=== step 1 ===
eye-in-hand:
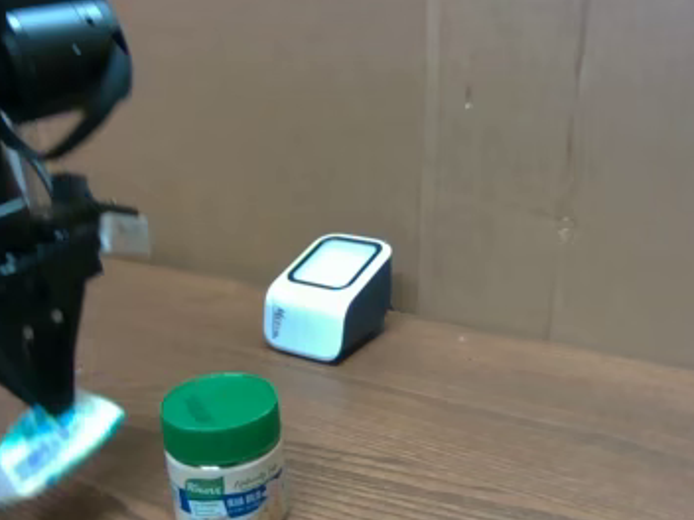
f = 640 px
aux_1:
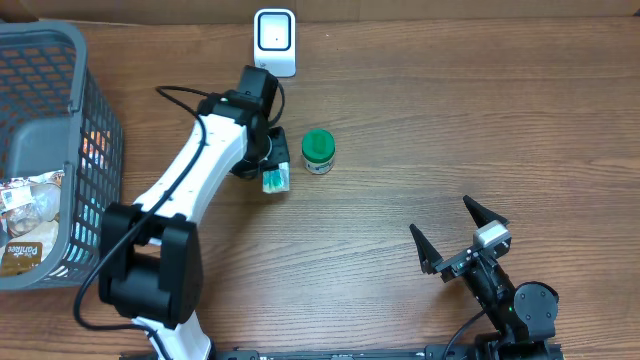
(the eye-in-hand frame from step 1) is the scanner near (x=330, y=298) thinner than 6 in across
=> yes
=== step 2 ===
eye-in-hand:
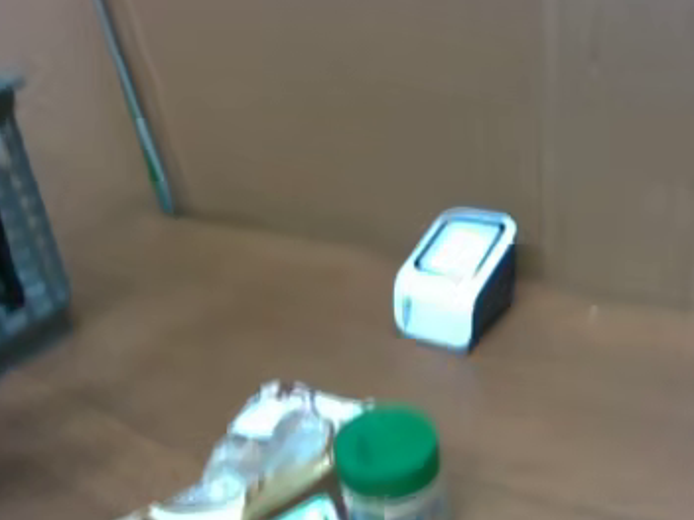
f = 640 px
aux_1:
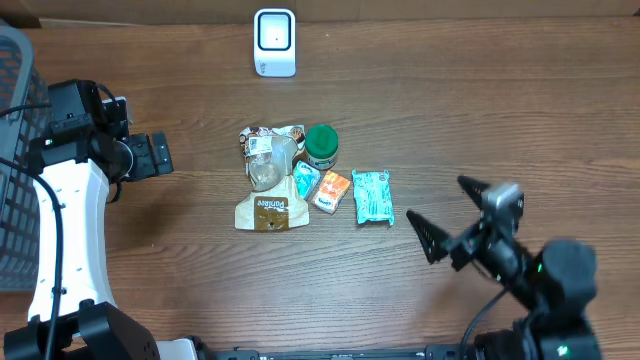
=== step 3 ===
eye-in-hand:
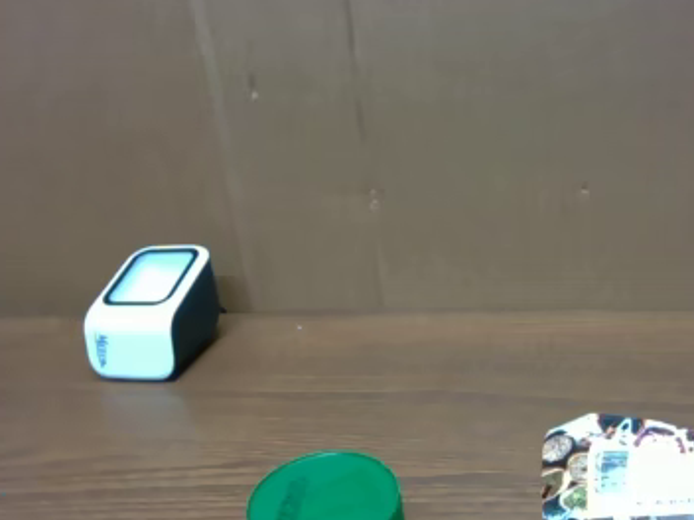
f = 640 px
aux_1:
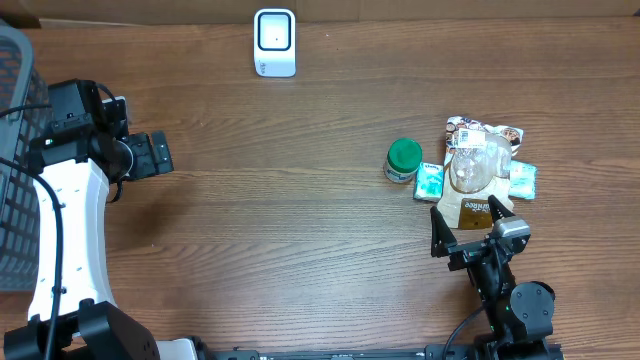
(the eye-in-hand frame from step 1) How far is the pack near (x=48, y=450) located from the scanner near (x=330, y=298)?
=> 11 in
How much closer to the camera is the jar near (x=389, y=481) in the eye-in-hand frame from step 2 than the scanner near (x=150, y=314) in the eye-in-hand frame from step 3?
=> 7 in
